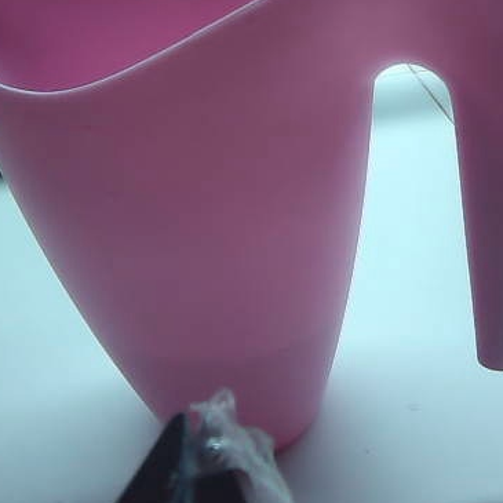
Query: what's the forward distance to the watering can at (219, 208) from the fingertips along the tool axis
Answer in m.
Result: approximately 0.092 m
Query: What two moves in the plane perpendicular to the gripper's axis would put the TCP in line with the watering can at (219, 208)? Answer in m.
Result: left 0.003 m; down 0.023 m
